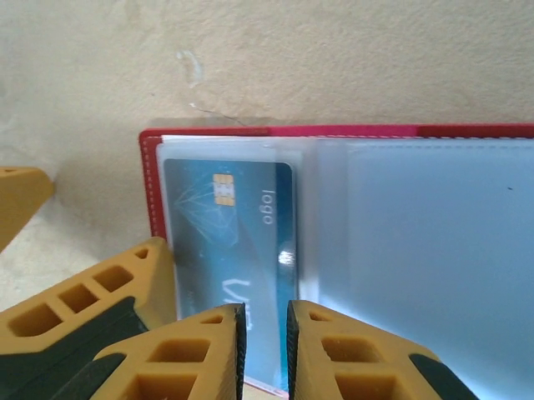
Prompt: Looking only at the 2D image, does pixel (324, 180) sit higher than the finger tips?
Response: Yes.

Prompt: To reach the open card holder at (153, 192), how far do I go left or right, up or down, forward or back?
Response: 4.7 cm to the left, 1.4 cm up and 5.3 cm forward, gripper frame.

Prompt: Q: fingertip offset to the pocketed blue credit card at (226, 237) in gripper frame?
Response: Move the gripper 1.5 cm to the left, 0.7 cm up and 3.0 cm forward.

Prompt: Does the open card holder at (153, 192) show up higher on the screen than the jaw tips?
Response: Yes.

